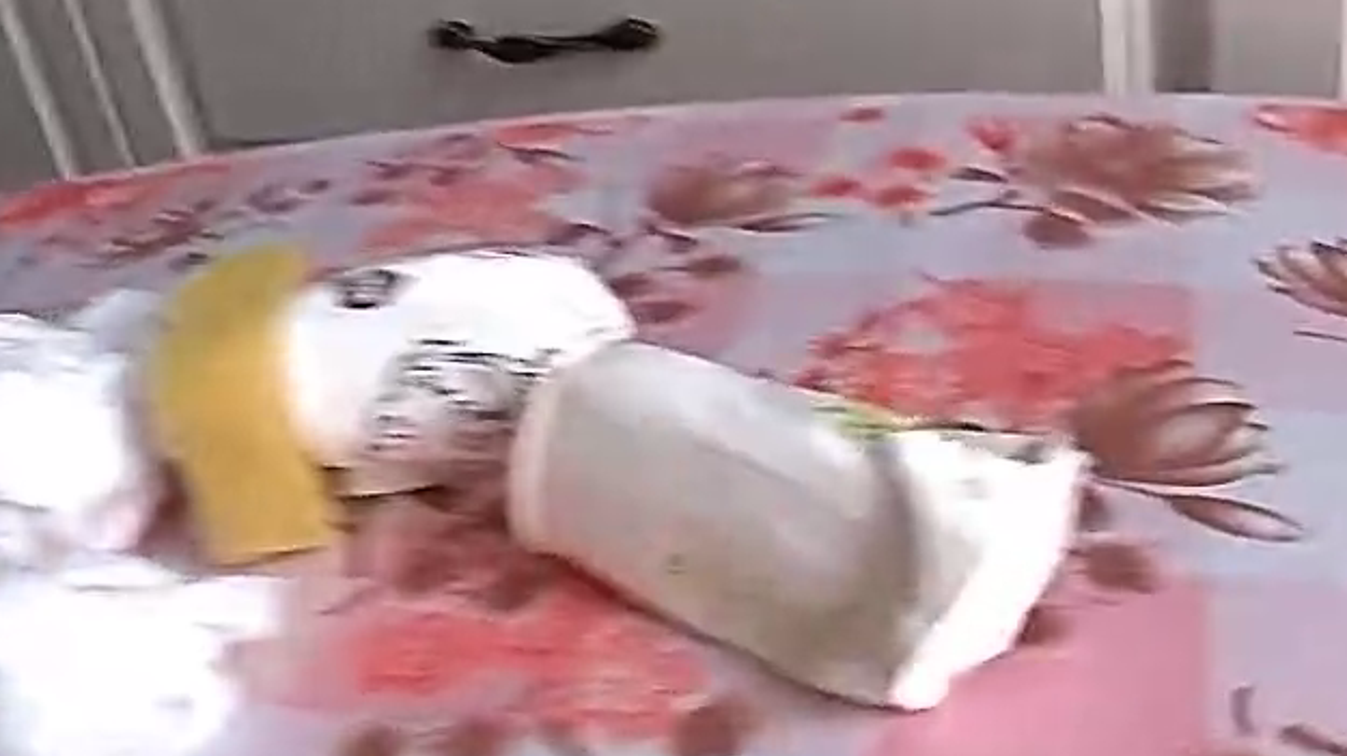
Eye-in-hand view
### When the yellow sponge is pulled away from the white tissue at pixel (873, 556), which side of the yellow sponge goes last, left or right?
right

### Compared with the spot now at the image centre, does the yellow sponge slip out of the picture later or earlier when the camera turns left?
later

